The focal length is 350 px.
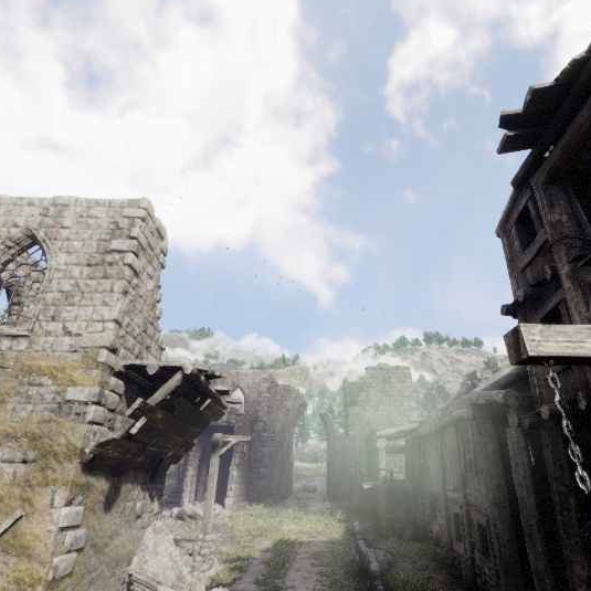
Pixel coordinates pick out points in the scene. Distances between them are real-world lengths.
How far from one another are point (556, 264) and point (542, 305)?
1.26 meters

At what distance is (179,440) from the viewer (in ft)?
38.0

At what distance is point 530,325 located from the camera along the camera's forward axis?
6.49ft

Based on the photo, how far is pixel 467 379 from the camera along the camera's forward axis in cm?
6339

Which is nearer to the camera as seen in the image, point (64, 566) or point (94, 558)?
point (64, 566)

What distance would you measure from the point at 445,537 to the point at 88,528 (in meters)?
12.9

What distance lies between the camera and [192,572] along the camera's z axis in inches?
463

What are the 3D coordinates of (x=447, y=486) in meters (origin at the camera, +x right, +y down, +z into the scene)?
(5.93, 7.45, 13.26)

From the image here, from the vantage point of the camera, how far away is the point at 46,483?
7.39 metres

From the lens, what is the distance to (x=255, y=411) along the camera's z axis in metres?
31.3

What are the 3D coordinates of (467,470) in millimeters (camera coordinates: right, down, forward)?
(5644, 5734, 11163)

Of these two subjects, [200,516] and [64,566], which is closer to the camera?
[64,566]

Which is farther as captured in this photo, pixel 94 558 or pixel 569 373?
pixel 94 558

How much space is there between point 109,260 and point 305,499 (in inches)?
963

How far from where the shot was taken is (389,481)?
67.1ft

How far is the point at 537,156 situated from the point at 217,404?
11759mm

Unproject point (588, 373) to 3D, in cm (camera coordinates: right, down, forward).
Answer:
(532, 144, 621)

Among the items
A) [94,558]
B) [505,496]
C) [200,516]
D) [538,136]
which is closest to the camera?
[538,136]

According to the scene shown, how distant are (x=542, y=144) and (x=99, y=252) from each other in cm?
1136

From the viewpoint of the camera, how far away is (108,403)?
28.9 feet

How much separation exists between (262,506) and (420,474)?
12957mm

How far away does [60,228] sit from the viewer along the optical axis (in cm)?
1057

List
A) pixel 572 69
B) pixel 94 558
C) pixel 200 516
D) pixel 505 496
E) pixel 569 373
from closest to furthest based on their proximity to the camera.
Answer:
pixel 572 69 < pixel 569 373 < pixel 94 558 < pixel 505 496 < pixel 200 516
